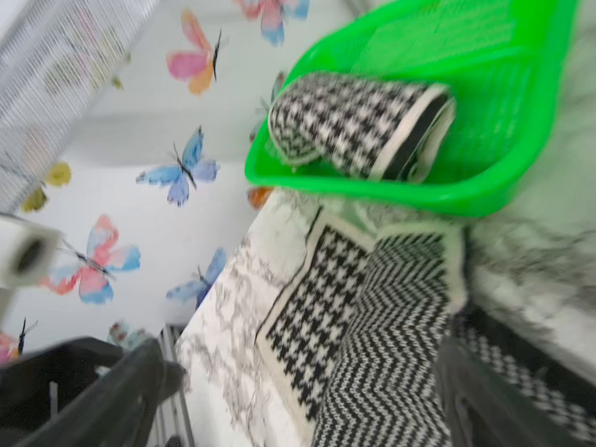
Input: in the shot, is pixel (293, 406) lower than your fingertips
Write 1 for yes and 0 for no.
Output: 1.
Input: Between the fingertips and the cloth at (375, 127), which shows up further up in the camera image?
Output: In the camera image, the cloth at (375, 127) appears further up.
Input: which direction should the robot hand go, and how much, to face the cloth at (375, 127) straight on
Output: 8.5 cm right and 1.6 cm up, roughly.
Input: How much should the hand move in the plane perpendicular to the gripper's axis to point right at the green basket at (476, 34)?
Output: Needs 21.5 cm right and 9.9 cm up to point at the green basket.
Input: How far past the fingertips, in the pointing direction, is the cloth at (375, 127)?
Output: 23.4 cm ahead.
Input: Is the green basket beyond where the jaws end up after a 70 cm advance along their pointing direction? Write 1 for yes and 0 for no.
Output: 0
